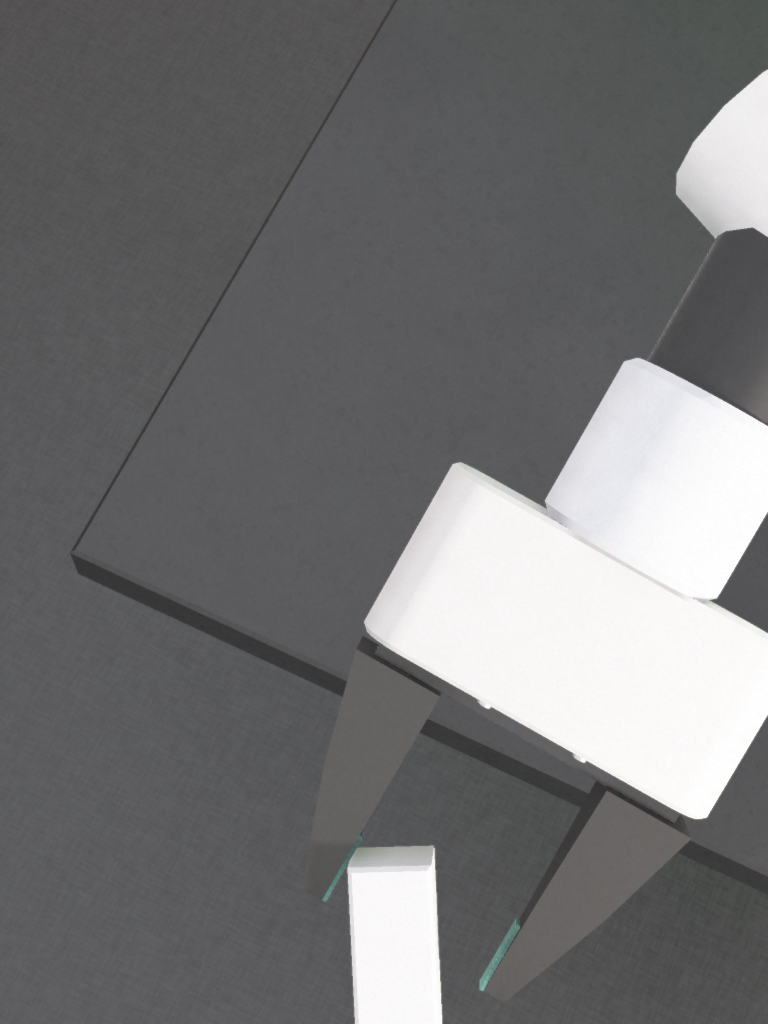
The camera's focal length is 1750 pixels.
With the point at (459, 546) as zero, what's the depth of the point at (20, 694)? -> It's 98.4 cm deeper.
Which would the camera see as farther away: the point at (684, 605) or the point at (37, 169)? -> The point at (37, 169), by depth.
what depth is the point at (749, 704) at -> The depth is 53.7 cm.
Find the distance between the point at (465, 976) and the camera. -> 143.9 cm.
